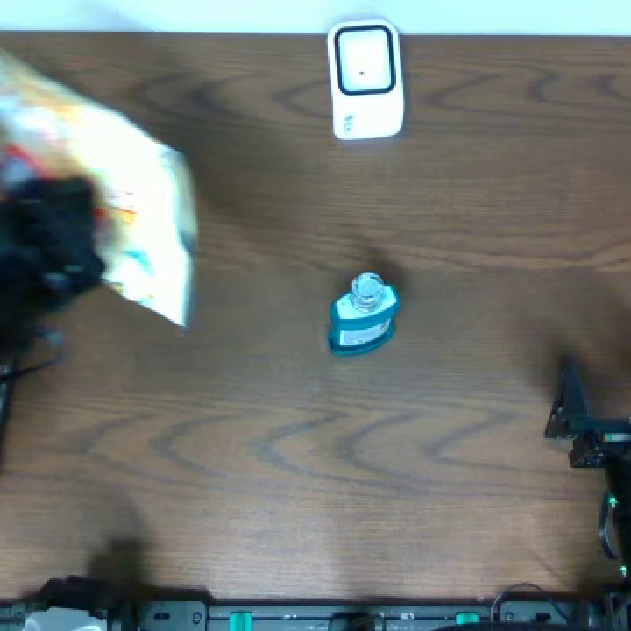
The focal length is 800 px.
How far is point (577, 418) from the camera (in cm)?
70.0
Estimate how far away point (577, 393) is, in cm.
71.9
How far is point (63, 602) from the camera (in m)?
0.681
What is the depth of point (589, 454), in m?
0.711
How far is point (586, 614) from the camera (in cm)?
71.7
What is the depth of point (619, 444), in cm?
69.2
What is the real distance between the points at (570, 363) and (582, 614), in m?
0.228
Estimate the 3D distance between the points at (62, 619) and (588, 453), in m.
0.470
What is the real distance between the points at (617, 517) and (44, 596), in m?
0.500
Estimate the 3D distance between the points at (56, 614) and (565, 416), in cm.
46.6
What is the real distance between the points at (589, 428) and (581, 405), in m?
0.021
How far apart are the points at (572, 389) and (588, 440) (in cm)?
4.7
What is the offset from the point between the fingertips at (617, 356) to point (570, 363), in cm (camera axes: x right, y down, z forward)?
-5.1, 0.6, -1.8
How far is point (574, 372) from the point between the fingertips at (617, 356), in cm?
5.8
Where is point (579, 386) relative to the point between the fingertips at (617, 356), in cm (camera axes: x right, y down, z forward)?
-5.0, 2.5, -3.9
